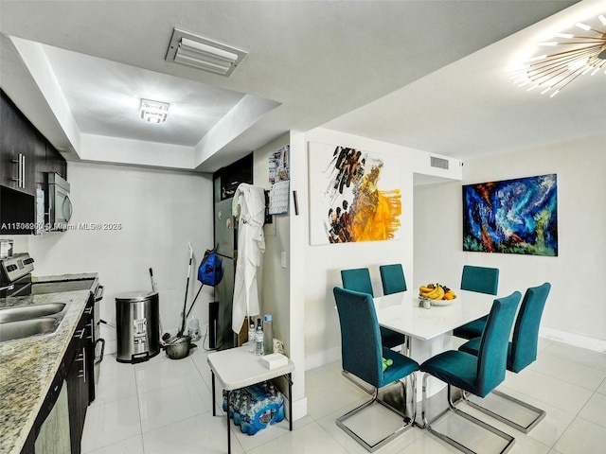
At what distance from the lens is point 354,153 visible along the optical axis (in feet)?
11.3

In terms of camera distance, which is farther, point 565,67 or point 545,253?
point 545,253

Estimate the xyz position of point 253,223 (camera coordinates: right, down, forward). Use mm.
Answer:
(-428, -29, 2625)

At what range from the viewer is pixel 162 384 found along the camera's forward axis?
286cm

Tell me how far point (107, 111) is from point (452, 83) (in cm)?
279

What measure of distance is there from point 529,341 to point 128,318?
3.70 metres

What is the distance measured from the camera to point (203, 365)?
3.24 m

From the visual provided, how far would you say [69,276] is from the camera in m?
3.13

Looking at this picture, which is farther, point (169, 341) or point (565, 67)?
point (169, 341)

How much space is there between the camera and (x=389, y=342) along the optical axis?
2.73 m

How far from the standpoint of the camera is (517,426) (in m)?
2.18

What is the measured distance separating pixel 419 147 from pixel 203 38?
134 inches

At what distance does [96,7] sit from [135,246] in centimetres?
314

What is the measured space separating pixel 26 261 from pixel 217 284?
182 centimetres

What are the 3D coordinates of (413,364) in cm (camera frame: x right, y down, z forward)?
(79, 98, 217)

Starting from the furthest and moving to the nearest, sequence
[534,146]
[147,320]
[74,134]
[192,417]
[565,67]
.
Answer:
[534,146], [147,320], [74,134], [192,417], [565,67]

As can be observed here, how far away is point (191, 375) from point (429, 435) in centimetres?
217

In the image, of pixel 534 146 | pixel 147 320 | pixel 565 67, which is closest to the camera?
pixel 565 67

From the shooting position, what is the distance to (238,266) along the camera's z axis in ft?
8.66

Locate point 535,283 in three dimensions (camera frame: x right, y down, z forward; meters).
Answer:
(3.09, 0.75, 4.05)

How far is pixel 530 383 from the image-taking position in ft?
9.20

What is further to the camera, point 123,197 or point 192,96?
point 123,197

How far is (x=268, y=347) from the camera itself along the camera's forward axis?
255cm
